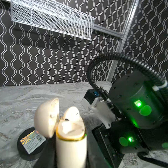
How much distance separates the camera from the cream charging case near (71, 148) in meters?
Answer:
0.060
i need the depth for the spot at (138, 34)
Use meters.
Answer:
0.810
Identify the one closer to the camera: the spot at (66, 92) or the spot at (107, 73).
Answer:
spot at (66, 92)
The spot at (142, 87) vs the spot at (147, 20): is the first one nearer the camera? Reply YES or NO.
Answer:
YES
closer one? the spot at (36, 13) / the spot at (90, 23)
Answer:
spot at (36, 13)
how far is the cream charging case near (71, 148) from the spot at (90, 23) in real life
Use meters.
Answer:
0.568
